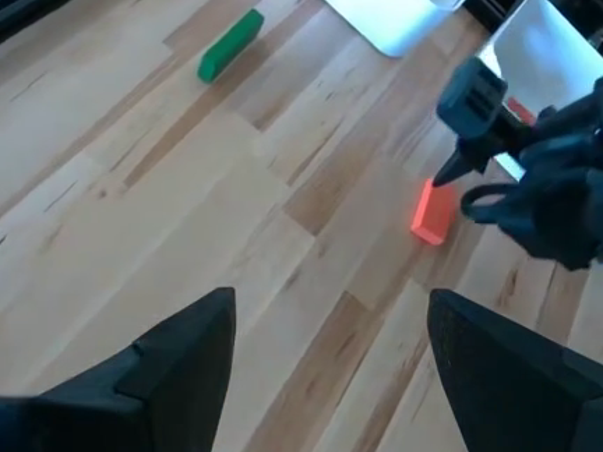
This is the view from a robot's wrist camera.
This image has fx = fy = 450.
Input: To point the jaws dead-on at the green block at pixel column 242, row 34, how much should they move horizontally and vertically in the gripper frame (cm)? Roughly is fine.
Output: 6 left / 8 up
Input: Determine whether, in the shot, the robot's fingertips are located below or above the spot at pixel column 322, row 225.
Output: below
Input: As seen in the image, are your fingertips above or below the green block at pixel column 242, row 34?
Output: below
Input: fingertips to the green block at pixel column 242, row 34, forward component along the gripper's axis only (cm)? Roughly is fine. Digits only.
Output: 32
